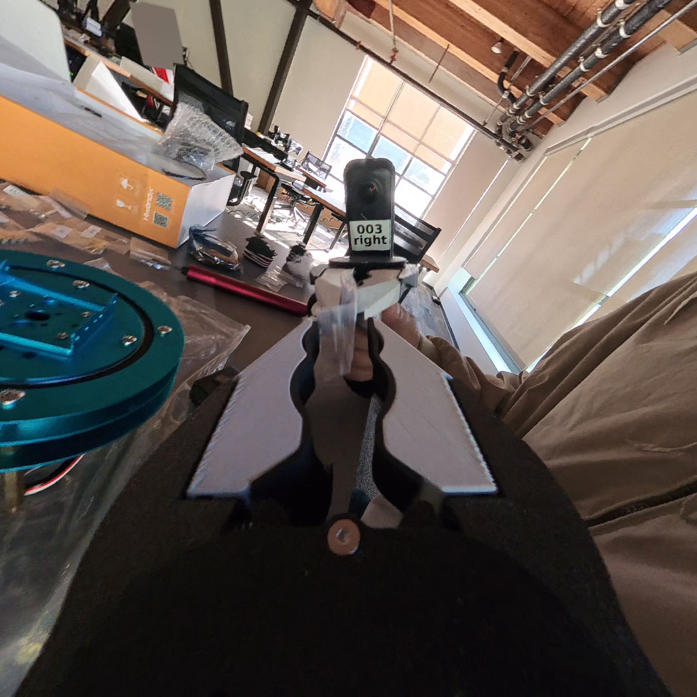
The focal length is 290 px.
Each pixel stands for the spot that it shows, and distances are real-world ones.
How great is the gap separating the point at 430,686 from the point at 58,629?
5.5cm

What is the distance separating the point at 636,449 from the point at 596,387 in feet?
0.23

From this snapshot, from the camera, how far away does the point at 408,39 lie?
14.340 feet

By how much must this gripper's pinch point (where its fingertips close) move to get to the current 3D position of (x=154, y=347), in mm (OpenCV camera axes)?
(-103, 14, 3)

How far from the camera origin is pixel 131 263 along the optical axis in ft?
1.09

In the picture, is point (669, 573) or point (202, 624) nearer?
point (202, 624)

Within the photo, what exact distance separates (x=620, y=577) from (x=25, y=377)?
12.54 inches

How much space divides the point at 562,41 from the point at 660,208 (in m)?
2.78

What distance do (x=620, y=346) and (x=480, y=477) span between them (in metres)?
0.32

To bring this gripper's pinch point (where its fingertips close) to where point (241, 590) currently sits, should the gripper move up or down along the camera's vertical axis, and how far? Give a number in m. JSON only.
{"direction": "down", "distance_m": 0.052}

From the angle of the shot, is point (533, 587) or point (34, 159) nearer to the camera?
point (533, 587)

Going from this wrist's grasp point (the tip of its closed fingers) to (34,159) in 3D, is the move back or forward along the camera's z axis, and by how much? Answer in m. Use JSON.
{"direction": "forward", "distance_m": 0.175}

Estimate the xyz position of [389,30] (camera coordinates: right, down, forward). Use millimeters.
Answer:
(618, -4817, 4427)

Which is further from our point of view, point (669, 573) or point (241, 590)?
point (669, 573)

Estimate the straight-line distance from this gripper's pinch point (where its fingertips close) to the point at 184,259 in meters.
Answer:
0.35

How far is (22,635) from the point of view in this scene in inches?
4.37

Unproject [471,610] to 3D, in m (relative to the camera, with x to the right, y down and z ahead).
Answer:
(0.018, 0.039, 0.043)

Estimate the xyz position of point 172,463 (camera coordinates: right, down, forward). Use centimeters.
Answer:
(-4.1, 2.7, 6.8)

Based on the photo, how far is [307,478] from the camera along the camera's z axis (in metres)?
0.07

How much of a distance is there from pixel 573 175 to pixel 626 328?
4252mm

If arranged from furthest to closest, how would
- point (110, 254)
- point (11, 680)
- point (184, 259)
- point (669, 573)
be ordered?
point (184, 259)
point (110, 254)
point (669, 573)
point (11, 680)

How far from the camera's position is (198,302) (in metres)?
0.33

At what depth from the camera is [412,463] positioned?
0.225 ft

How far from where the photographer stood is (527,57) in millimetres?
3842

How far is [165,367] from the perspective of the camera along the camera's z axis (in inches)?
5.86

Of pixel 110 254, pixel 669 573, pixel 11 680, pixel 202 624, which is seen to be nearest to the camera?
pixel 202 624

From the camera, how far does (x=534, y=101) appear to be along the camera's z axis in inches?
157.41
